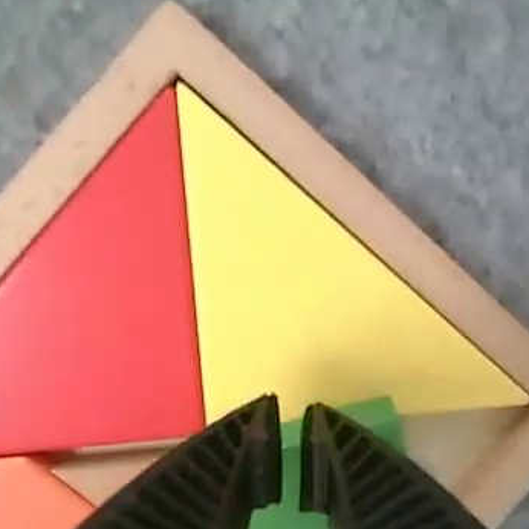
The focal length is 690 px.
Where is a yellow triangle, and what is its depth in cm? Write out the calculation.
Pixel: (309, 320)
Endpoints: (205, 406), (356, 240)
Apparent size = √((356 − 205)² + (406 − 240)²) = 224 px
Actual size ≈ 4.8 cm
Depth = focal length × actual size / apparent size = 690 × 4.8 / 224 = 14.8 cm
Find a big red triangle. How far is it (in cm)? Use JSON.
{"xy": [77, 353], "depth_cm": 14.6}
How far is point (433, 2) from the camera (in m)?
0.149
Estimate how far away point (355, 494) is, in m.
0.105
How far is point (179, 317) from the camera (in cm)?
14.7
